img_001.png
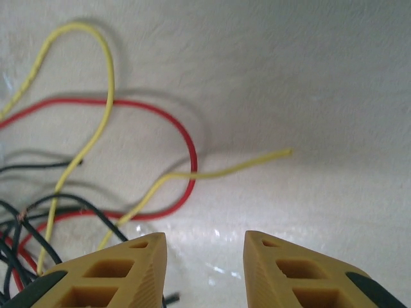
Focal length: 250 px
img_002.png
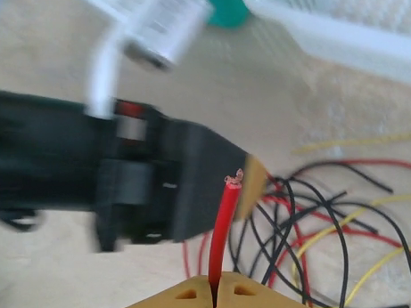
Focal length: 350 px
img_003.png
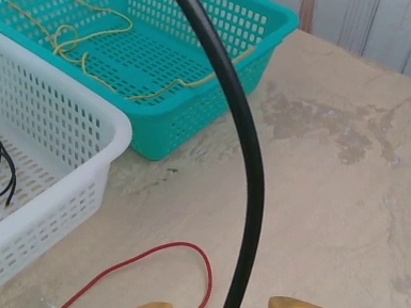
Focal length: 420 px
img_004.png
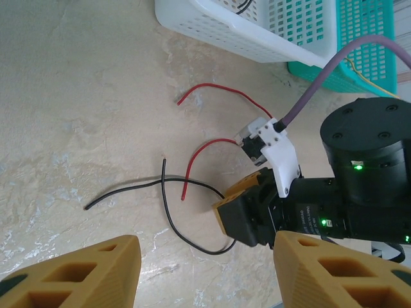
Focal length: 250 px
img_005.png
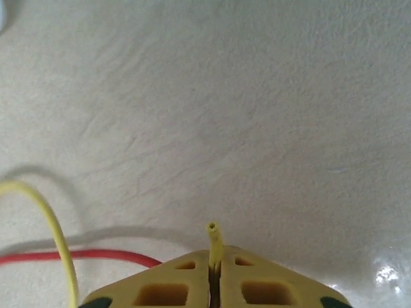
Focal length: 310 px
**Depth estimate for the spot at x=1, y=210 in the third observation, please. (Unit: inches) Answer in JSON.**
{"result_in": 16.1}

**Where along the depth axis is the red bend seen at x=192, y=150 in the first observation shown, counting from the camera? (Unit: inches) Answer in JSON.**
{"result_in": 5.2}

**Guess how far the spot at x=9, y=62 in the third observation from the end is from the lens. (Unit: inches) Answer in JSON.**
{"result_in": 17.3}

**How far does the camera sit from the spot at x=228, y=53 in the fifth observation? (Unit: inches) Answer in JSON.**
{"result_in": 3.6}

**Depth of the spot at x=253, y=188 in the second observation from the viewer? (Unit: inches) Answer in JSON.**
{"result_in": 7.3}

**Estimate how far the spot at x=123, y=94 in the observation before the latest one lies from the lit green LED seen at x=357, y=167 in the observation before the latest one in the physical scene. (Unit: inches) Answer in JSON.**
{"result_in": 8.8}

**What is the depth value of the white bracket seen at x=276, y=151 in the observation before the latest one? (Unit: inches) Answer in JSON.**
{"result_in": 9.2}

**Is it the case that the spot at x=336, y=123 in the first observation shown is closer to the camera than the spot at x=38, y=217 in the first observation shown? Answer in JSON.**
{"result": true}

